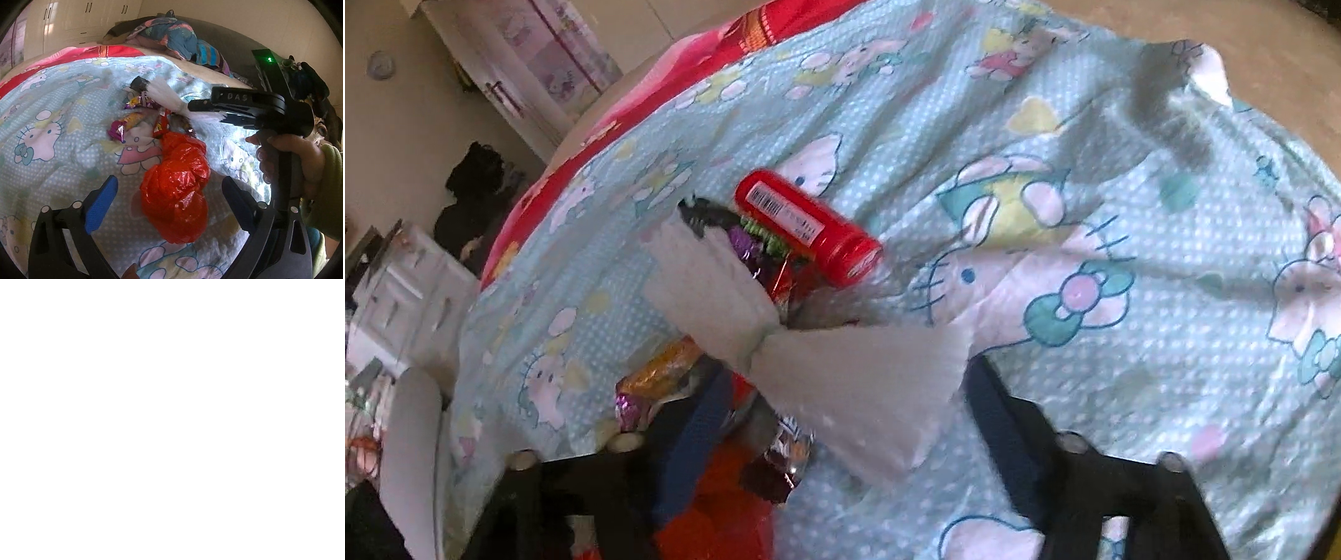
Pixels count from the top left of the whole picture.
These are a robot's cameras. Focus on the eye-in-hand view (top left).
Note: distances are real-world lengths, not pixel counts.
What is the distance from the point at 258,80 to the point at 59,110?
1.73 m

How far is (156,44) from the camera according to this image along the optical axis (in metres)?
1.01

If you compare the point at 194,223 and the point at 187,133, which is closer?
the point at 194,223

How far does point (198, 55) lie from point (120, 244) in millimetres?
1231

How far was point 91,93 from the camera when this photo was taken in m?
0.20

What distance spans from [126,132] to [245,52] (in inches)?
68.03

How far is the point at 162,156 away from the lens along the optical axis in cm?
15.4

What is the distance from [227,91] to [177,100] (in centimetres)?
10.0

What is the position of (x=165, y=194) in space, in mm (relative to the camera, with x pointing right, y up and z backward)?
(-4, -39, -90)

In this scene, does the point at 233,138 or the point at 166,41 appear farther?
the point at 166,41

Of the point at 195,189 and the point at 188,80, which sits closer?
the point at 195,189

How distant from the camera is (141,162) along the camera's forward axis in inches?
5.82

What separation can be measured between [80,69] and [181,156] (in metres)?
0.40

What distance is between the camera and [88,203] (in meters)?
0.07

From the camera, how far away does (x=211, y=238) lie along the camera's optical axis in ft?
0.36

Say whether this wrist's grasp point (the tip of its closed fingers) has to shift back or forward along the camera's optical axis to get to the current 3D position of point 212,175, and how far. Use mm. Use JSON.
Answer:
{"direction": "forward", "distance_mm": 38}

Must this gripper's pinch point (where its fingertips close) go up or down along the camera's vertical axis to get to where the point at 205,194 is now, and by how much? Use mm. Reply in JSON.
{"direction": "down", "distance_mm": 30}

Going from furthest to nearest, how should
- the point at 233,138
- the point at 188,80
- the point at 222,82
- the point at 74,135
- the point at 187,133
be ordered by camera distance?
the point at 222,82
the point at 188,80
the point at 233,138
the point at 187,133
the point at 74,135

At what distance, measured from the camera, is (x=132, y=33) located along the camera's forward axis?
1015mm

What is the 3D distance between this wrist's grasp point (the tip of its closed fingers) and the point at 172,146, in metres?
0.03

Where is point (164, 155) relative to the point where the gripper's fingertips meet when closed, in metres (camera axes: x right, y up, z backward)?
(-0.007, 0.019, -0.021)

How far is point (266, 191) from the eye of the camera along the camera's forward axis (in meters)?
0.21

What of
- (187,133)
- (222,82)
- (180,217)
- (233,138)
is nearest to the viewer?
(180,217)

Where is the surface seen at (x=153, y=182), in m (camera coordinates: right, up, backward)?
(-0.013, -0.031, -0.095)

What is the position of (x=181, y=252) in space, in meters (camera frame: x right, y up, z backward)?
(0.010, -0.106, -0.091)

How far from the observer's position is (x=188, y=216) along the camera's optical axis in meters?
0.08

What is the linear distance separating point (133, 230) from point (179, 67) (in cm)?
82.6
